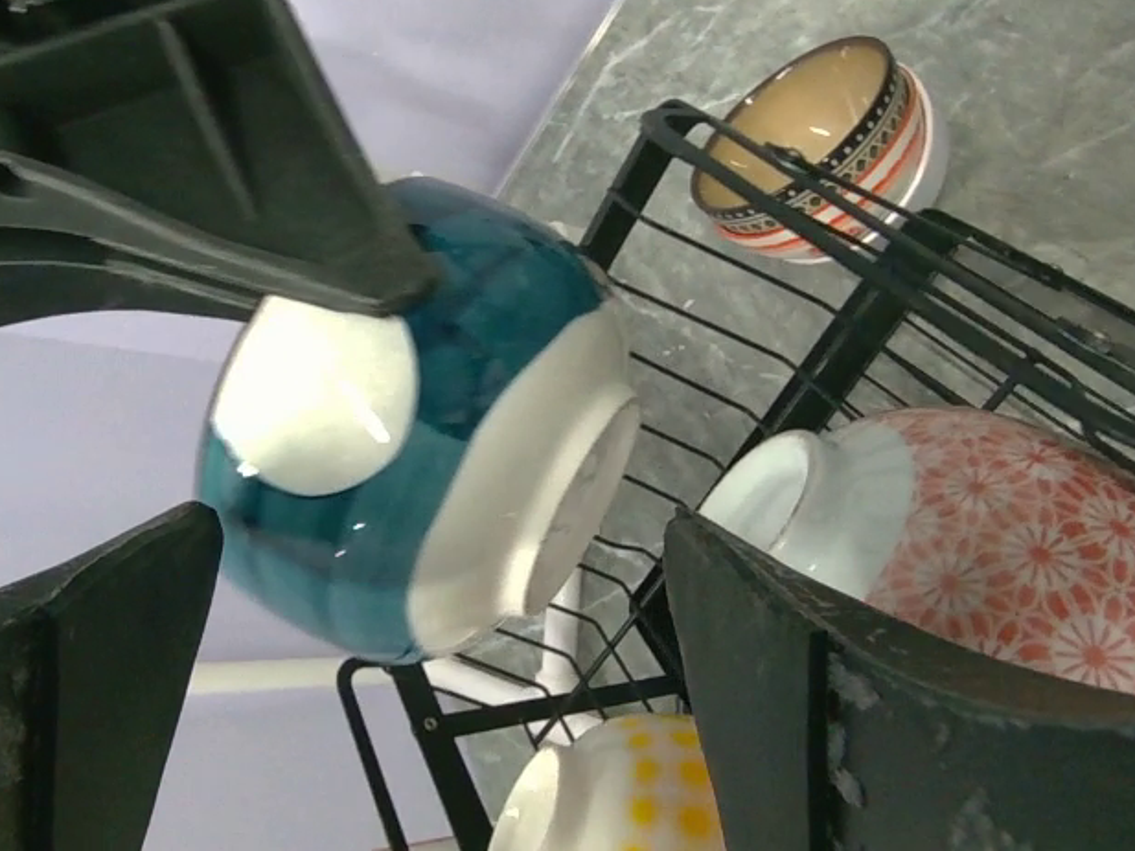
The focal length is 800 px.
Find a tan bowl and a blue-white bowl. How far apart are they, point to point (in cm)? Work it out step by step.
Tan bowl: pixel (828, 107), depth ≈ 40.8 cm
Blue-white bowl: pixel (418, 447), depth ≈ 14.3 cm
Gap across the image ≈ 25.5 cm
Depth gap = 40.8 − 14.3 = 26.5 cm
Straight-line distance = √(gap across the image² + depth gap²) = √(25.5² + 26.5²) = 36.8 cm
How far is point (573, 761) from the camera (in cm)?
23.1
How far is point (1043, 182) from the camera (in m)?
0.385
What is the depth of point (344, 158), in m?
0.154
